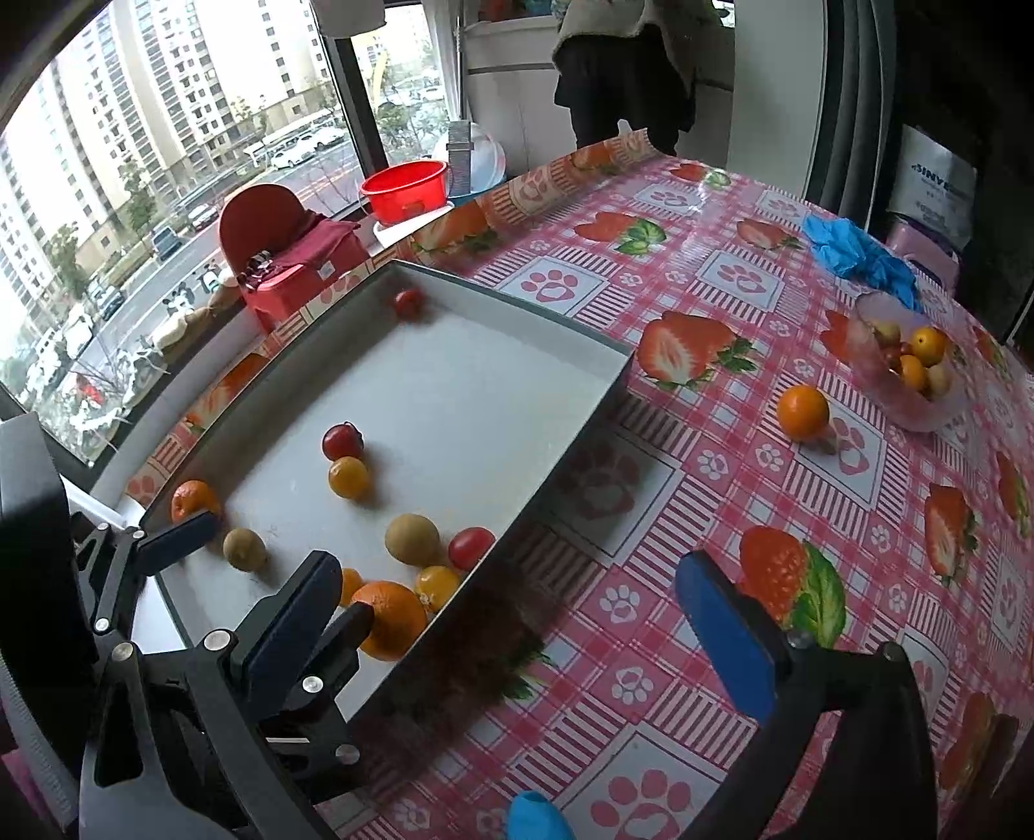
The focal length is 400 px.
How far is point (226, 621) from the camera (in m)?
0.18
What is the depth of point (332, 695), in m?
0.10
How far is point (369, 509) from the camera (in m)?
0.21
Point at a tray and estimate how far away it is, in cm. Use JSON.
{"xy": [468, 404], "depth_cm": 24.1}
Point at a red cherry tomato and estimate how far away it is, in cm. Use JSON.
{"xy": [472, 543], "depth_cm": 17.6}
